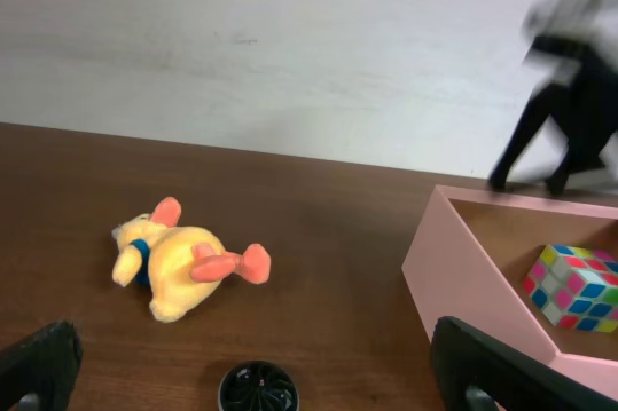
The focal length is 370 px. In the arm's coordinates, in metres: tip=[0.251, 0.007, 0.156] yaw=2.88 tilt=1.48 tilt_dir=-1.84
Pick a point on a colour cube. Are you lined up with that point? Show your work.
Colour cube: pixel (573, 281)
Going straight down, the gripper lands: below the image
Gap right in the image ≈ 0.298 m
Gap up in the image ≈ 0.184 m
Image right, in the arm's axes = (cos(yaw), sin(yaw)) = (cos(2.88), sin(2.88)) = (-0.966, 0.259)
Image up, in the arm's axes = (-sin(yaw), cos(yaw)) = (-0.259, -0.966)
Move = gap right × image right + gap up × image up = 0.298 × (-0.966, 0.259) + 0.184 × (-0.259, -0.966) = (-0.336, -0.101) m
Goal = tip + move = (0.251, 0.007) + (-0.336, -0.101) = (-0.085, -0.094) m
Distance to move = √((-0.336)² + (-0.101)²) = 0.351 m
Lined up (within 0.02 m)? 0.351 ≥ 0.02, so no
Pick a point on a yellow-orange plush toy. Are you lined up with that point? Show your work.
Yellow-orange plush toy: pixel (177, 259)
Going straight down, the gripper lands: below the image
Gap right in the image ≈ -0.049 m
Gap up in the image ≈ 0.166 m
Image right, in the arm's axes = (cos(yaw), sin(yaw)) = (cos(2.88), sin(2.88)) = (-0.966, 0.259)
Image up, in the arm's axes = (-sin(yaw), cos(yaw)) = (-0.259, -0.966)
Move = gap right × image right + gap up × image up = -0.049 × (-0.966, 0.259) + 0.166 × (-0.259, -0.966) = (0.004, -0.173) m
Goal = tip + move = (0.251, 0.007) + (0.004, -0.173) = (0.255, -0.166) m
Distance to move = √(0.004² + (-0.173)²) = 0.173 m
Lined up (within 0.02 m)? 0.173 ≥ 0.02, so no
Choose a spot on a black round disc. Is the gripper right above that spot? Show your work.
Black round disc: pixel (258, 389)
Going straight down, the gripper lands: below the image
Gap right in the image ≈ 0.020 m
Gap up in the image ≈ 0.079 m
Image right, in the arm's axes = (cos(yaw), sin(yaw)) = (cos(2.88), sin(2.88)) = (-0.966, 0.259)
Image up, in the arm's axes = (-sin(yaw), cos(yaw)) = (-0.259, -0.966)
Move = gap right × image right + gap up × image up = 0.020 × (-0.966, 0.259) + 0.079 × (-0.259, -0.966) = (-0.040, -0.071) m
Goal = tip + move = (0.251, 0.007) + (-0.040, -0.071) = (0.211, -0.064) m
Distance to move = √((-0.040)² + (-0.071)²) = 0.081 m
Lined up (within 0.02 m)? 0.081 ≥ 0.02, so no
